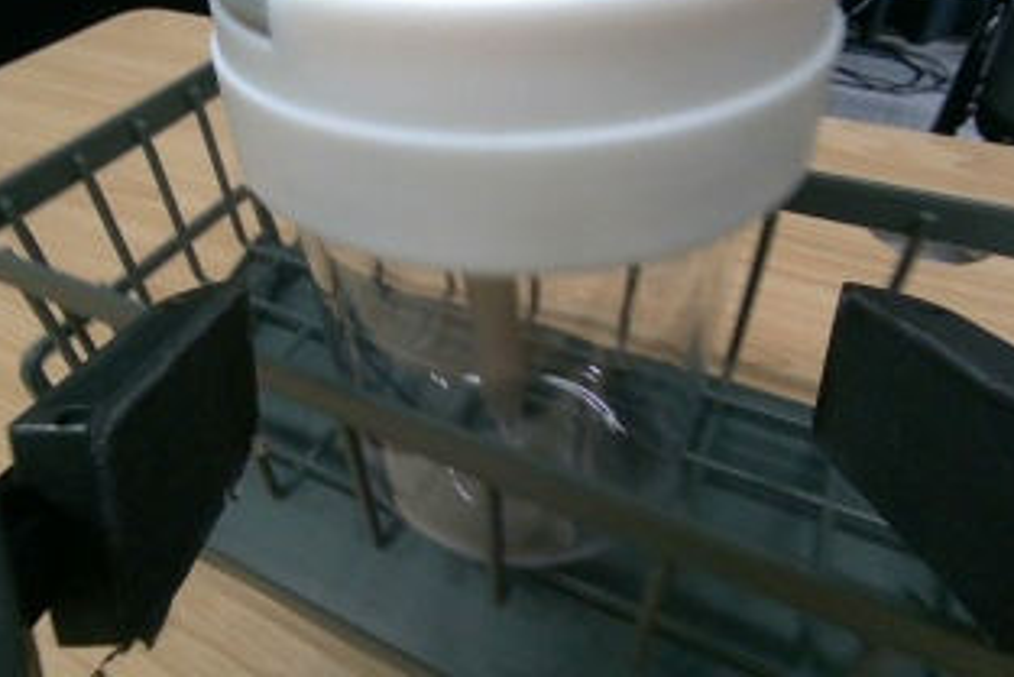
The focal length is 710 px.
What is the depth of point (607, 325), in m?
0.096
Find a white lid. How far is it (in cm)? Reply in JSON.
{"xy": [519, 72], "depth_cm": 6.5}
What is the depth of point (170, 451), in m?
0.071
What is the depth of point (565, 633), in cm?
15.9
